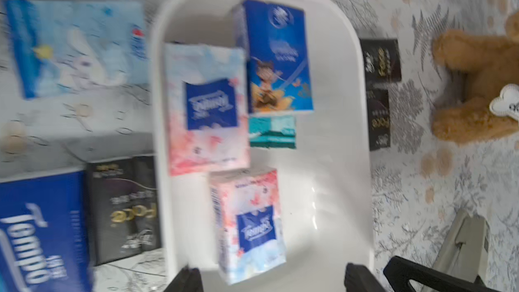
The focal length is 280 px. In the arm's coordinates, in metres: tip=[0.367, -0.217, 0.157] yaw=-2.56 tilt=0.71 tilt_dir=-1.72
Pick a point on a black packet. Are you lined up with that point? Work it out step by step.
Black packet: at (122, 226)
Where the gripper would land if lowered vertically: (178, 194)
Offset right in the image ≈ -0.040 m
Offset up in the image ≈ -0.012 m
Image right, in the arm's axes = (cos(yaw), sin(yaw)) = (cos(-2.56), sin(-2.56)) = (-0.836, -0.549)
Image up, in the arm's axes = (-sin(yaw), cos(yaw)) = (0.549, -0.836)
Move = offset right × image right + offset up × image up = -0.040 × (-0.836, -0.549) + (-0.012) × (0.549, -0.836) = (0.027, 0.032) m
Target = tip + move = (0.367, -0.217) + (0.027, 0.032) = (0.394, -0.185) m
Length of the move = √(0.027² + 0.032²) = 0.042 m
Lined up (within 0.02 m)? 0.042 ≥ 0.02, so no
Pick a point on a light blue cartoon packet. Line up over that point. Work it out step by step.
Light blue cartoon packet: at (79, 42)
Where the gripper would land if lowered vertically: (178, 194)
Offset right in the image ≈ -0.065 m
Offset up in the image ≈ 0.096 m
Image right, in the arm's axes = (cos(yaw), sin(yaw)) = (cos(-2.56), sin(-2.56)) = (-0.836, -0.549)
Image up, in the arm's axes = (-sin(yaw), cos(yaw)) = (0.549, -0.836)
Move = offset right × image right + offset up × image up = -0.065 × (-0.836, -0.549) + 0.096 × (0.549, -0.836) = (0.107, -0.045) m
Target = tip + move = (0.367, -0.217) + (0.107, -0.045) = (0.474, -0.262) m
Length of the move = √(0.107² + (-0.045)²) = 0.116 m
Lined up before moving (within 0.02 m)? 0.116 ≥ 0.02, so no
